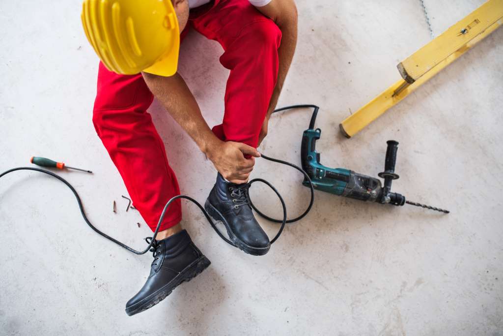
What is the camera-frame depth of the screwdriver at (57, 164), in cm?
114.4
